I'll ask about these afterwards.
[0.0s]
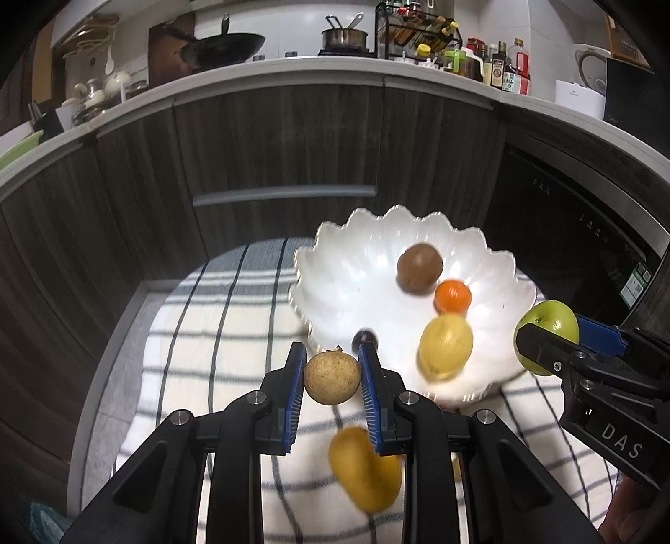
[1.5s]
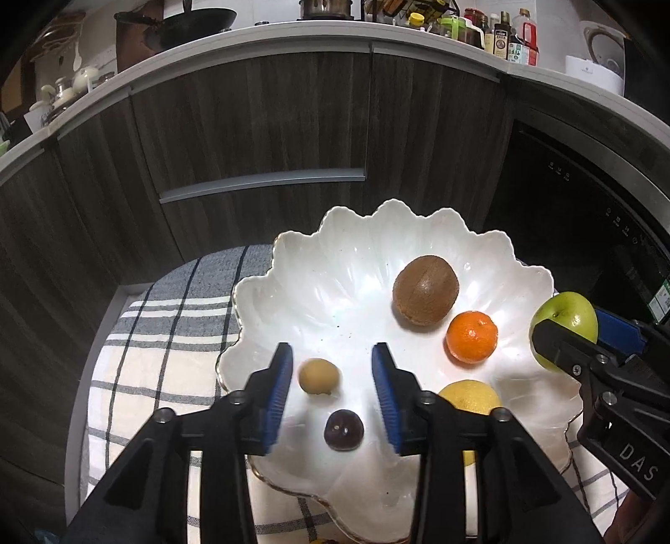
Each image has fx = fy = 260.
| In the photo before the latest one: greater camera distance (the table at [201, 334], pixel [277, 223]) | pixel [277, 223] |
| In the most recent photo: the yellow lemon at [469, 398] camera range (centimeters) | 13.0 |
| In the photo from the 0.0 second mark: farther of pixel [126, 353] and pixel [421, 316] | pixel [126, 353] |
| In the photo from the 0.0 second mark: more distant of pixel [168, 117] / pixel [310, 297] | pixel [168, 117] |
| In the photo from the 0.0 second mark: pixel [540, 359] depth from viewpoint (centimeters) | 9.6 |
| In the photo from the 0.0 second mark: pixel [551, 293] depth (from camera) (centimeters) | 48.9 |
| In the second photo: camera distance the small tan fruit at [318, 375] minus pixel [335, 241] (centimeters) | -9.5 |
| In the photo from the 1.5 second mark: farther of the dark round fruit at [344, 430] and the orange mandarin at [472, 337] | orange mandarin |
